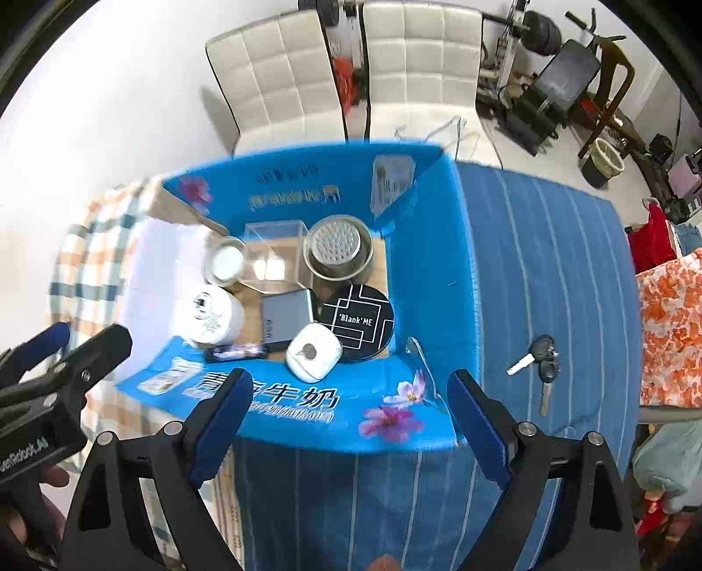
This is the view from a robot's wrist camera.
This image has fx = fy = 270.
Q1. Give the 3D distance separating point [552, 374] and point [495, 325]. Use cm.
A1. 9.4 cm

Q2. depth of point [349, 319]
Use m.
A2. 0.232 m

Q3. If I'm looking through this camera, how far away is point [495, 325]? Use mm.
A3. 247 mm

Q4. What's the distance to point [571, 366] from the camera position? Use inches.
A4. 8.7 in

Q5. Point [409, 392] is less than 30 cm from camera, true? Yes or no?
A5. Yes

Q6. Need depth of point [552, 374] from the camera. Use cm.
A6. 22.2 cm

